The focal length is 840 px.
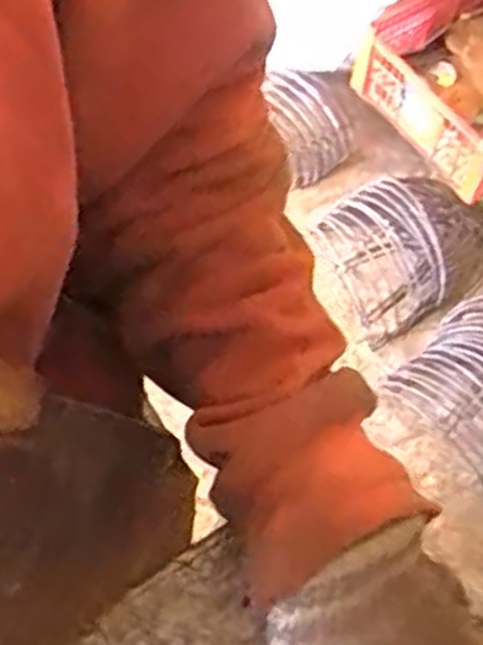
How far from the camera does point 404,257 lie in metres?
1.353

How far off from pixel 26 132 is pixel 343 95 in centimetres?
135.5

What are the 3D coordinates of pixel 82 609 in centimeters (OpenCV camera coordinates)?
(-7.5, 13.6, 40.7)

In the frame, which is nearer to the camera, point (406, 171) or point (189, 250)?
point (189, 250)

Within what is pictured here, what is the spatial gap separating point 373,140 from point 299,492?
1255mm

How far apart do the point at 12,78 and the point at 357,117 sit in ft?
4.449

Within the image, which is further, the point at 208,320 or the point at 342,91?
the point at 342,91

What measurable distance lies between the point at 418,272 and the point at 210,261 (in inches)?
41.75

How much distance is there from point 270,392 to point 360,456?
0.045m

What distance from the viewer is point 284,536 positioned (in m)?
0.317

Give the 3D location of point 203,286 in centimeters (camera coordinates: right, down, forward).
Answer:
(-1.5, -1.5, 33.5)

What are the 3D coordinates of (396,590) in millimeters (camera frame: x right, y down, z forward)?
(58, 100, 315)

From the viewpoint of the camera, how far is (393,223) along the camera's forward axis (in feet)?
4.465

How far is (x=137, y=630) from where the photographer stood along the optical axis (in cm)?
40.3

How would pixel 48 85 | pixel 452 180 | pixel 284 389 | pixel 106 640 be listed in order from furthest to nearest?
1. pixel 452 180
2. pixel 106 640
3. pixel 284 389
4. pixel 48 85

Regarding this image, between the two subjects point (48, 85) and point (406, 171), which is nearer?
point (48, 85)

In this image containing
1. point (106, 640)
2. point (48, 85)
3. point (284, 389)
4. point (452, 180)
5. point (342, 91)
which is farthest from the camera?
point (342, 91)

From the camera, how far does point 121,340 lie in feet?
1.247

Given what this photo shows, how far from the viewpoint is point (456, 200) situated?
139.7 cm

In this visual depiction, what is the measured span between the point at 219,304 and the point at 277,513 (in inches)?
3.29

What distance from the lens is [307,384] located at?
330mm

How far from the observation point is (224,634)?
40.3cm

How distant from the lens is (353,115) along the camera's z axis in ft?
4.912
